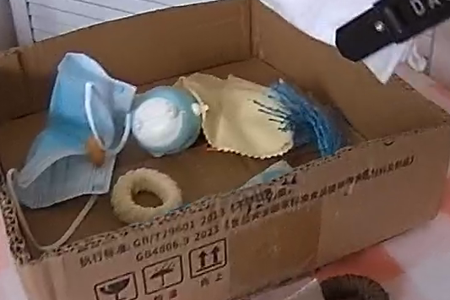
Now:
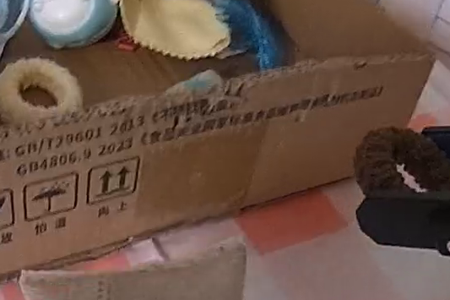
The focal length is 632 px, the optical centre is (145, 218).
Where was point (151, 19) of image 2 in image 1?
[229, 124]
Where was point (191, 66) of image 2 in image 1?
[263, 161]
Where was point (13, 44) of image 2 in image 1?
[121, 157]
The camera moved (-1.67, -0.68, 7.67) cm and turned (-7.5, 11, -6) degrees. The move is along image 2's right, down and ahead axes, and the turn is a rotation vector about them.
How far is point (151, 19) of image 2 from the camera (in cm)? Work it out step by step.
In image 1: (229, 124)
Lens distortion: too large to triangulate
Depth ≈ 31.7 cm
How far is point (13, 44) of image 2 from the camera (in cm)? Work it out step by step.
In image 1: (121, 157)
Lens distortion: too large to triangulate
Depth ≈ 32.3 cm
